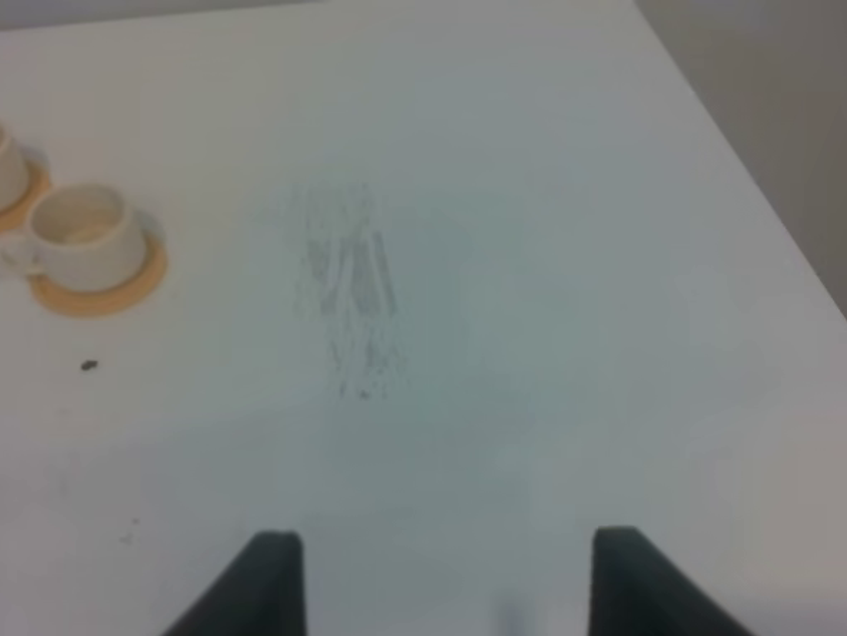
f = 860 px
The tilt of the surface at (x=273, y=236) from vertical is 90°.
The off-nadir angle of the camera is 42°.
